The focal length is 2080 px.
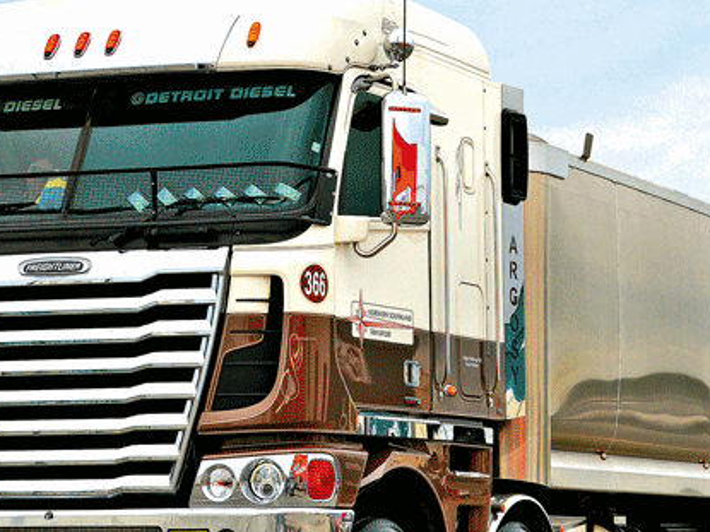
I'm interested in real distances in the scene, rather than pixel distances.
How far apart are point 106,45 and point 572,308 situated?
12.9ft

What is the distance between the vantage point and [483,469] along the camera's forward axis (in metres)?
12.3

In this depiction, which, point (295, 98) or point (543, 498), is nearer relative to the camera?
point (295, 98)

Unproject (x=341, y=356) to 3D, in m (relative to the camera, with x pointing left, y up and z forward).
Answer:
(0.07, -0.46, 10.50)

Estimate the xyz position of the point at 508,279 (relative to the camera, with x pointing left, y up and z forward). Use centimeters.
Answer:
(-94, -8, 1276)

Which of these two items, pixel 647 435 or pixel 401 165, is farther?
pixel 647 435

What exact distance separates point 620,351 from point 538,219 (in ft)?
5.26

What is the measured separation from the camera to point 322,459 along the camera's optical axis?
1032 centimetres

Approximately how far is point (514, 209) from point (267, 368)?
3102mm

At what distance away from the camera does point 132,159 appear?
1087 cm

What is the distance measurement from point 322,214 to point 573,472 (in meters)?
3.82

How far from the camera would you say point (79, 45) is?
11295mm

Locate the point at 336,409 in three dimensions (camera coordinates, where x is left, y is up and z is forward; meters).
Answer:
(0.09, -0.72, 10.44)

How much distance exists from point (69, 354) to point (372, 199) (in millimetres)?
1735

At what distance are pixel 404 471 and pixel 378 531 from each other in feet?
1.65

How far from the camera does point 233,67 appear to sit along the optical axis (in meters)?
10.9

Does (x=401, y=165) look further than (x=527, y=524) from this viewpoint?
No

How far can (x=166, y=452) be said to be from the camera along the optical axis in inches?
407

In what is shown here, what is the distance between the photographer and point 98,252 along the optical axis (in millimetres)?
10495

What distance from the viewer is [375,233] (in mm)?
10766

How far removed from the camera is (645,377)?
14.8 meters
